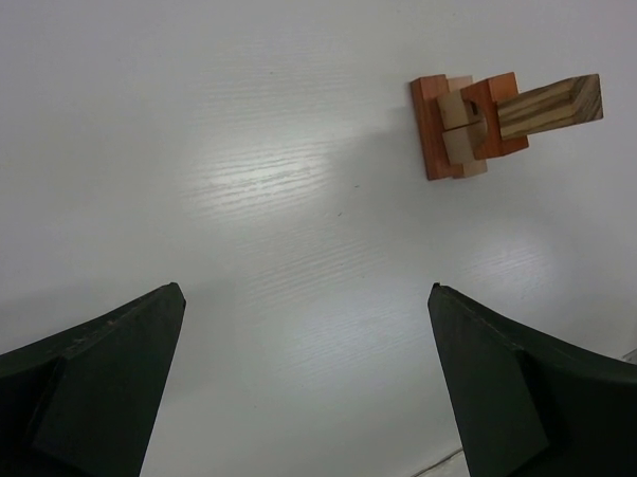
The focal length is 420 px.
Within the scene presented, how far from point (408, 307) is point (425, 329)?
0.029 meters

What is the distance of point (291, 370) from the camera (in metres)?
0.332

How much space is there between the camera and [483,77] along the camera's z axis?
39.8 centimetres

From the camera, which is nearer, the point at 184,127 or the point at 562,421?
the point at 562,421

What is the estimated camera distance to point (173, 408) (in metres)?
0.298

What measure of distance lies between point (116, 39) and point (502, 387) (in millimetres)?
302

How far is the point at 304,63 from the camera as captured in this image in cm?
32.7

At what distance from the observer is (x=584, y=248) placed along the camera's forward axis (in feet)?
1.532

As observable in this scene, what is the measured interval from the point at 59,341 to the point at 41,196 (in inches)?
8.27

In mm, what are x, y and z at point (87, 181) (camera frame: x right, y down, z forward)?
(-151, -37, 271)

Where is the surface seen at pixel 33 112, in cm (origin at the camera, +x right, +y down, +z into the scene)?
(-17.7, -7.8, 25.8)

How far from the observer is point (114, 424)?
0.336 feet

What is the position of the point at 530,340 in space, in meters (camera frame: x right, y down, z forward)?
(0.047, 0.023, 0.091)

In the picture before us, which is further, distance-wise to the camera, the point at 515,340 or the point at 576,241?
the point at 576,241

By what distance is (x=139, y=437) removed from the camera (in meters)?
0.116

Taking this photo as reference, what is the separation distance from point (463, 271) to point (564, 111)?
176 mm

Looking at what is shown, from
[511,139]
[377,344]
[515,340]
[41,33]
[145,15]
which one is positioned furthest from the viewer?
[377,344]

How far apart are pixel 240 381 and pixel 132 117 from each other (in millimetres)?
205

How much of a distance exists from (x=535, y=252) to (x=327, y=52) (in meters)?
0.296

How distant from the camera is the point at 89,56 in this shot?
269 mm

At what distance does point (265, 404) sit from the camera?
1.067ft

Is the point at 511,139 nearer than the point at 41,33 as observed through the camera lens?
No

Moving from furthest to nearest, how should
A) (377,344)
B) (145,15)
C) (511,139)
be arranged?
(377,344), (511,139), (145,15)
